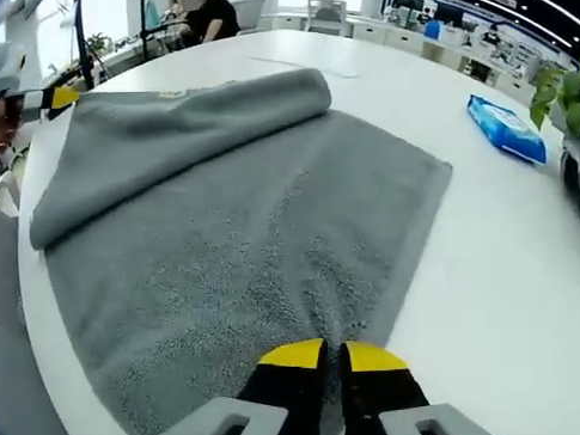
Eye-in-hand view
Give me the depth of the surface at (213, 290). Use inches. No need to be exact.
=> 5 inches
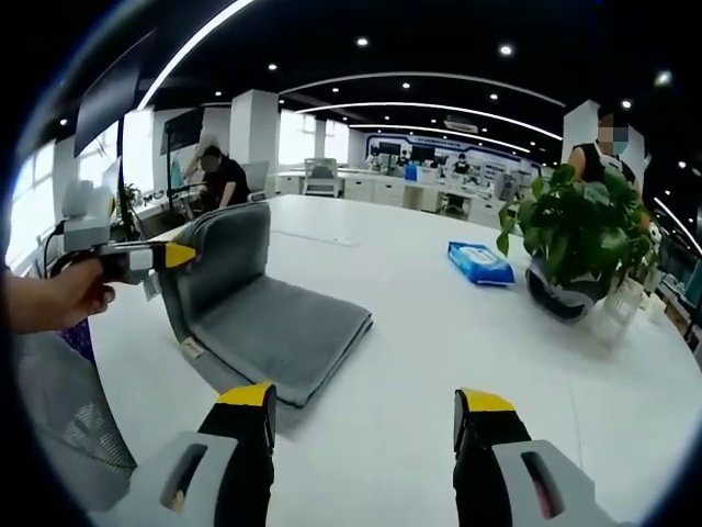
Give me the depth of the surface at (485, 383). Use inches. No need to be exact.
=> 9 inches
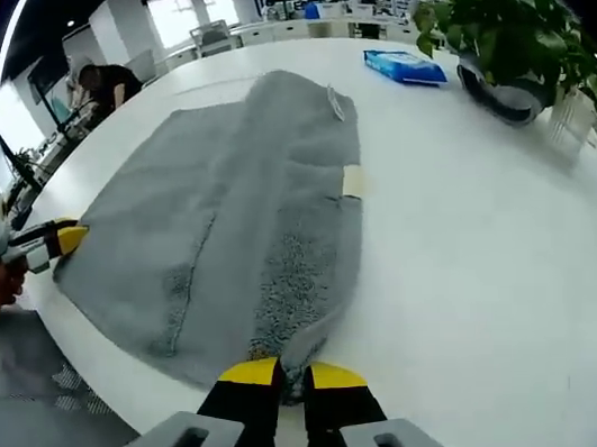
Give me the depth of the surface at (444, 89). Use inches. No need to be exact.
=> 13 inches
